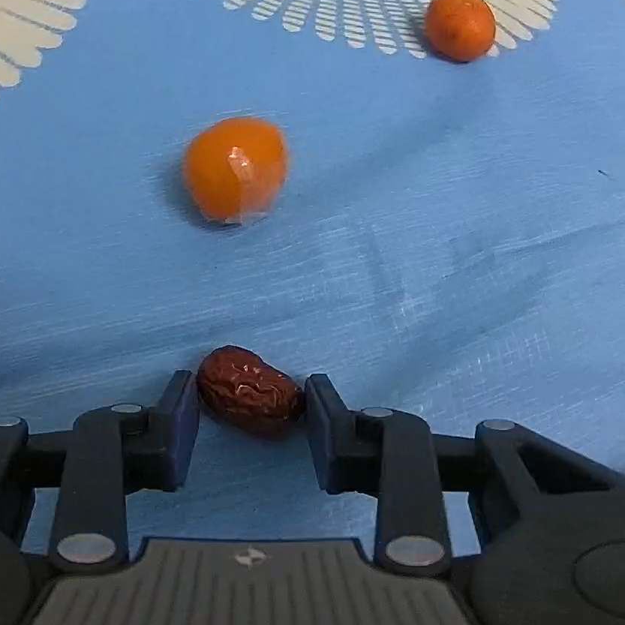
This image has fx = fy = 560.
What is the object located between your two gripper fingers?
A dried red date.
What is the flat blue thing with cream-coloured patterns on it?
It looks like a cloth covering the surface.
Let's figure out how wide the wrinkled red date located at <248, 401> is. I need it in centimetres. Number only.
1.9
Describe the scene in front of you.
Your dark gripper is at the bottom of the view, with a wrinkled reddish-brown date between its fingers. Beyond it, two round orange objects that look like small citrus fruits rest on a blue cloth, and the nearer one has a shiny, clear wrapping. The cloth has cream-coloured patterns near the top of the view.
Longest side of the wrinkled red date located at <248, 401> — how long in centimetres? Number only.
3.1
